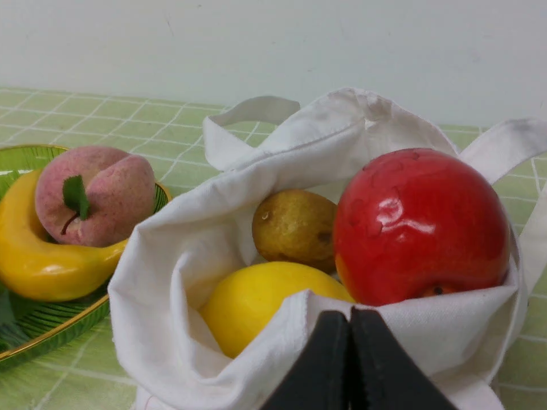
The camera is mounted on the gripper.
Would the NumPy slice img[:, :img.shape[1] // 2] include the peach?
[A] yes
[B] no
[A] yes
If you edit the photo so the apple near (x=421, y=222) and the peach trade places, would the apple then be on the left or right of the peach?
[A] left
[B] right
[A] left
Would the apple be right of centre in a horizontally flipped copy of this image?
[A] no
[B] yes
[A] no
